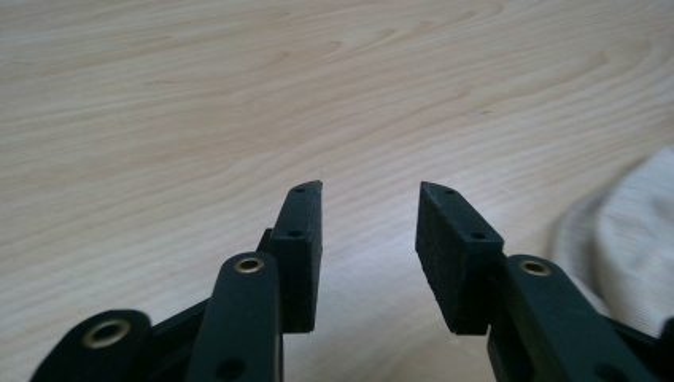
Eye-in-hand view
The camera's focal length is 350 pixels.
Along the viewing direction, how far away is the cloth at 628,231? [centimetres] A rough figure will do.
It's about 16 centimetres away.

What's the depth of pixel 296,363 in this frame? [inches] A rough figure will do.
That's 5 inches.

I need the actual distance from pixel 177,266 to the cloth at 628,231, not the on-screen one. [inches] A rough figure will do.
Best guess: 8 inches.

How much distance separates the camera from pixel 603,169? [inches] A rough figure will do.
Its depth is about 7 inches.

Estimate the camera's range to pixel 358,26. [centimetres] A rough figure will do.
28 centimetres.

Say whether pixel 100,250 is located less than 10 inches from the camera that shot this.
yes

